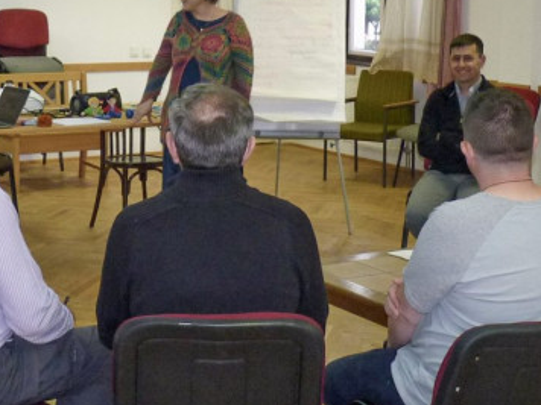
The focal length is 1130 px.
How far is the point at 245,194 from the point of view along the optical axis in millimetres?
2400

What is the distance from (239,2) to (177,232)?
4.76m

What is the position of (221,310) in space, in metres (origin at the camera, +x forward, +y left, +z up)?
(2.36, 0.10, -0.23)

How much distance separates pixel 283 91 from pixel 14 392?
14.7ft

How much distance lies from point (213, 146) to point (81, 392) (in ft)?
2.59

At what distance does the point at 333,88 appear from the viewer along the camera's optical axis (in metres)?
6.84

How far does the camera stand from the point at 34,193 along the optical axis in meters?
7.81

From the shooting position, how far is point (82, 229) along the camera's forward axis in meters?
6.66

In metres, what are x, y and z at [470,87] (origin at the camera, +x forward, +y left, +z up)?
(5.37, -0.95, 0.55)

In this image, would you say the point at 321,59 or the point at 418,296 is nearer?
the point at 418,296

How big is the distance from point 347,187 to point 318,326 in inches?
241

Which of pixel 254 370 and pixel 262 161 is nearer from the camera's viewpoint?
pixel 254 370

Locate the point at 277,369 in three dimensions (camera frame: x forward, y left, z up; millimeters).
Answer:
(2256, -13, -333)

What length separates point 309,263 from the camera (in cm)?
244

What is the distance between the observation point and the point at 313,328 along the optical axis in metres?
2.21

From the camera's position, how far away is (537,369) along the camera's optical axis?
243 cm

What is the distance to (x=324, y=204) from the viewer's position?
7.72 m

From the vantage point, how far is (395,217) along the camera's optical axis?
726cm

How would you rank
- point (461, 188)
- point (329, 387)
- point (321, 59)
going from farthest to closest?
point (321, 59), point (461, 188), point (329, 387)

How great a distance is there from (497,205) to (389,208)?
5.11 metres

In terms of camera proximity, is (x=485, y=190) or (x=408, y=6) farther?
(x=408, y=6)

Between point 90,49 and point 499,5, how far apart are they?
11.1 ft

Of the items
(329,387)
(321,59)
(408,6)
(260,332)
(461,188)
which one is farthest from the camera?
(408,6)
